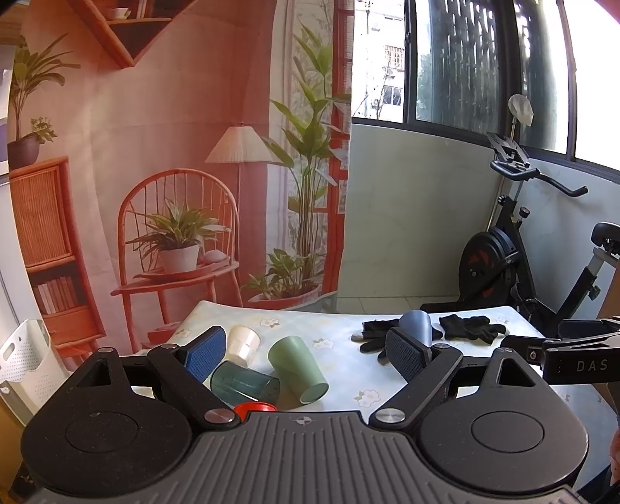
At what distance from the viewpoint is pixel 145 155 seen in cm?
68.7

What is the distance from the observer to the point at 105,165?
0.624m

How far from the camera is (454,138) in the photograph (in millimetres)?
1347

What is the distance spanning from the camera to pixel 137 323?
0.833 meters

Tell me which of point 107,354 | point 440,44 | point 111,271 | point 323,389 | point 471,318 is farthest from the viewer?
point 440,44

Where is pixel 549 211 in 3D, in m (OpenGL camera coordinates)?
(1.231, 0.259, -1.059)

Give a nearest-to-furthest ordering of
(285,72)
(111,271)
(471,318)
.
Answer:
(471,318) < (111,271) < (285,72)

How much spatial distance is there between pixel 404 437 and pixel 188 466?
0.149 feet

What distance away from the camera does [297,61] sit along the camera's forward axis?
0.842 metres

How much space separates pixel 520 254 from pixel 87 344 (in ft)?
5.665

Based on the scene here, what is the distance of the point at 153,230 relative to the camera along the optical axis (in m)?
0.779

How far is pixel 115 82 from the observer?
0.547 m

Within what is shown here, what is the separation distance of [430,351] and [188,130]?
0.855 m

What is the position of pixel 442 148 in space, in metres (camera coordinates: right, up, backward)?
(0.736, 0.612, -1.352)

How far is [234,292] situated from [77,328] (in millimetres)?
585

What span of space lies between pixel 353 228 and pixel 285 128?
0.717 metres

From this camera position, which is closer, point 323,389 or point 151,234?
point 323,389

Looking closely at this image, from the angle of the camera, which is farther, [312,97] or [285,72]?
[312,97]

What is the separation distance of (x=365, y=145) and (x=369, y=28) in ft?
2.383

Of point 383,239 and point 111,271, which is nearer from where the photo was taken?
point 111,271

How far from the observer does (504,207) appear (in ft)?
3.712

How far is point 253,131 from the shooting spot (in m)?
0.858

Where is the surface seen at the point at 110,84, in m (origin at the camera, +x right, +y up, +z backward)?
(-0.531, 0.483, -0.540)
